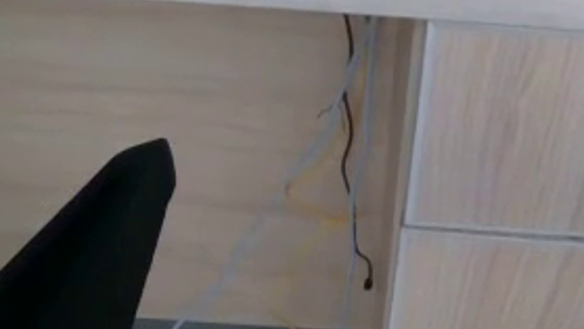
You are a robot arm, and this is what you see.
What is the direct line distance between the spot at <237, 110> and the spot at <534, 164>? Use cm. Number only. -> 66.4
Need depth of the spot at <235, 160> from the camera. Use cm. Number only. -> 102.8
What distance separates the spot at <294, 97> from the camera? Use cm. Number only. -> 93.7
